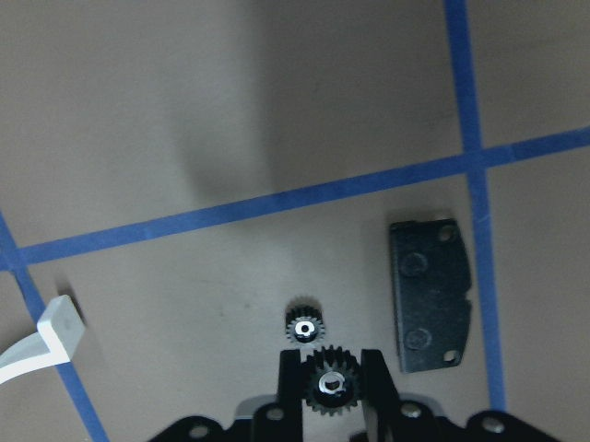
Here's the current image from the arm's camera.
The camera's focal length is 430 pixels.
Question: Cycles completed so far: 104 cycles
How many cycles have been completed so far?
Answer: So far, 104 cycles have been completed.

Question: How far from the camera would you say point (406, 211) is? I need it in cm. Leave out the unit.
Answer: 22.2

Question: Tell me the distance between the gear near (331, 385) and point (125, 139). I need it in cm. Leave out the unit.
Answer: 14.5

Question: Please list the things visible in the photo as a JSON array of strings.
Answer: ["gripper", "gear held in the gripper", "gear on the surface", "dark plate with holes", "white angular object", "blue lines", "grey surface"]

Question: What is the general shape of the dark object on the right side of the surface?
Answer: Roughly rectangular, with angled corners

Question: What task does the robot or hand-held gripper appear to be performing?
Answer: Picking or placing small gears

